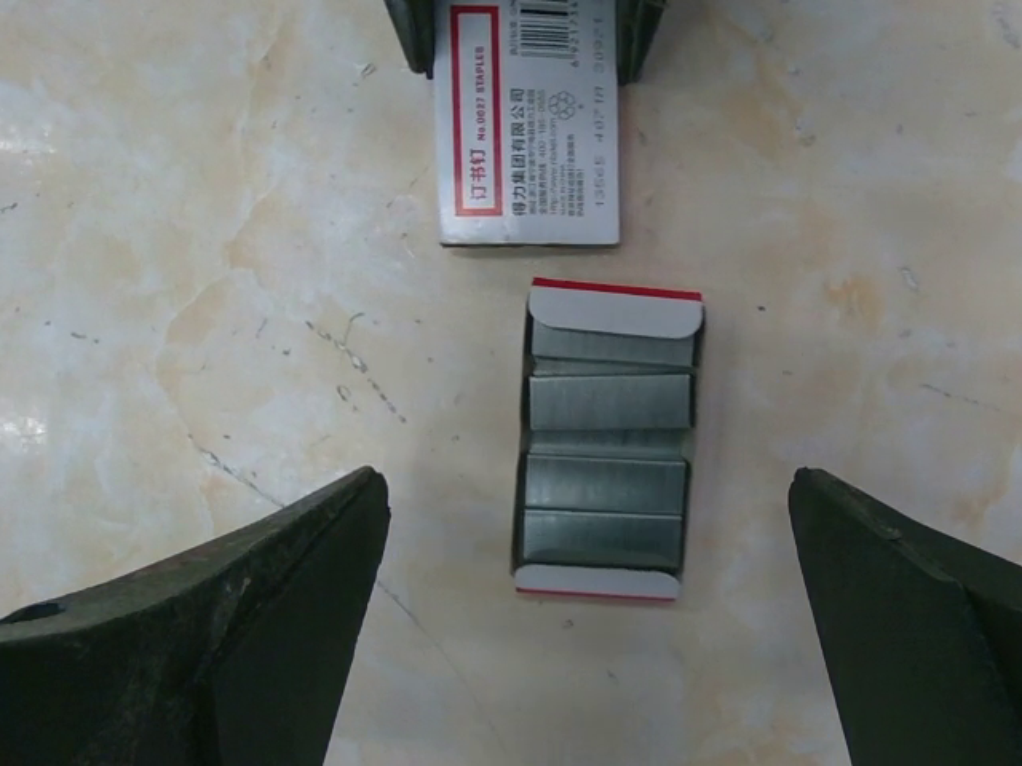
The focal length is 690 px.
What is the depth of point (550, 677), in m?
0.17
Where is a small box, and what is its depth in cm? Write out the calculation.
Pixel: (612, 334)
Edges: (592, 596), (617, 285)
Apparent span = √((617 - 592)² + (596 - 285)²) = 312 px
Physical span ≈ 7.1 cm
Distance = focal length × physical span / apparent span = 690 × 7.1 / 312 = 15.7 cm
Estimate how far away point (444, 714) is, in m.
0.17
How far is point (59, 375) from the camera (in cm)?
16.0
